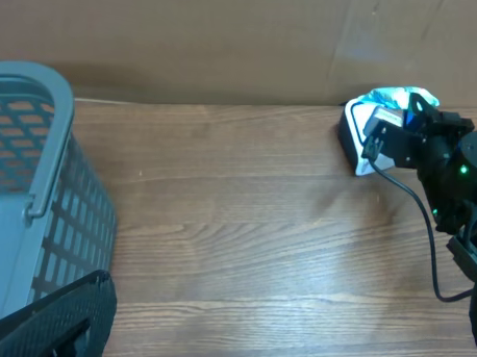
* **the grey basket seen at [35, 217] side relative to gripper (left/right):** Left.
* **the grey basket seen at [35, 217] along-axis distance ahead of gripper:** 176 millimetres.
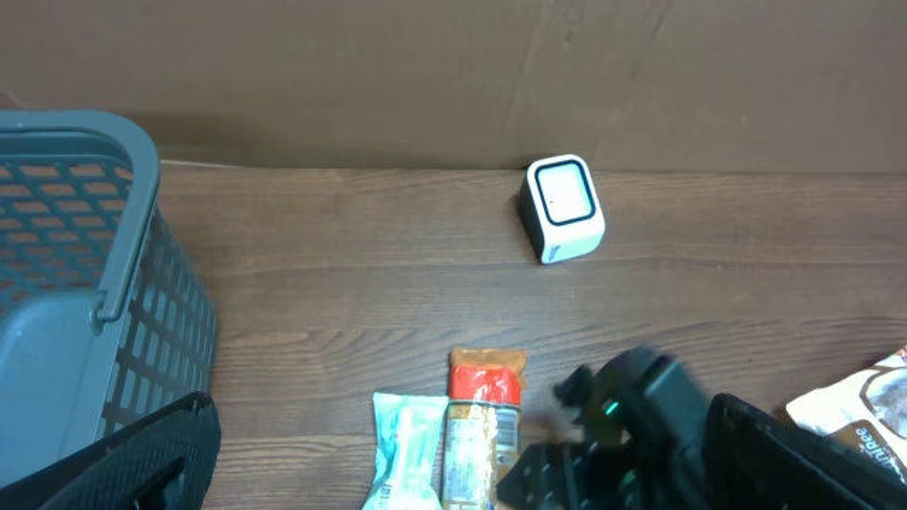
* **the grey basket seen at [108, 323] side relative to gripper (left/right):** Left.
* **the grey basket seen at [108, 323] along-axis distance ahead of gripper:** 177 millimetres.
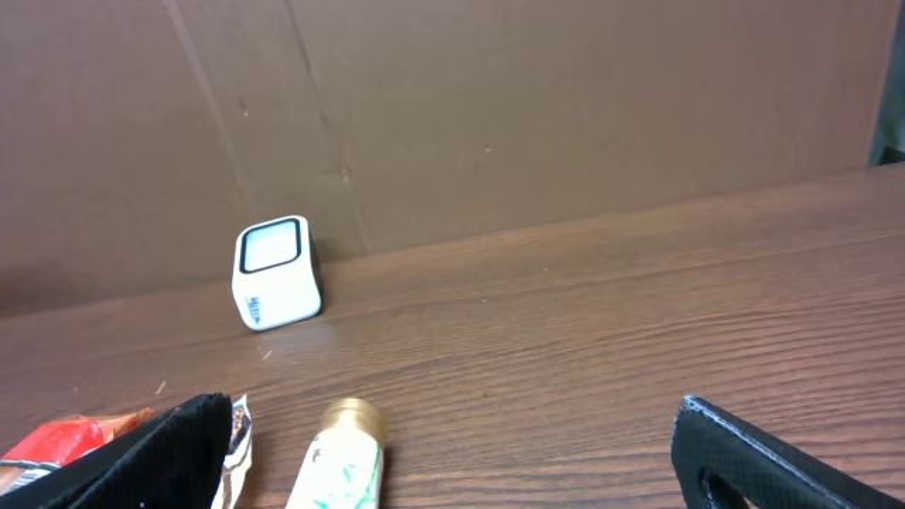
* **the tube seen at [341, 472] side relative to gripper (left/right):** Left.
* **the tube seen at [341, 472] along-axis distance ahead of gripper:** 118 millimetres.
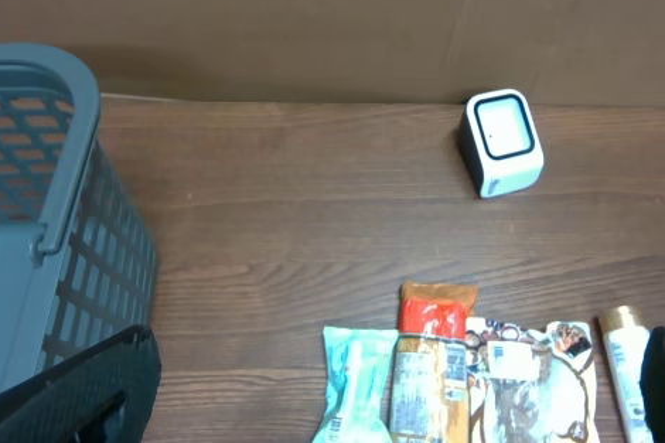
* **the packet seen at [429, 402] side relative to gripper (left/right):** Right.
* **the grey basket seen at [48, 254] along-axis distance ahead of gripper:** 181 millimetres.
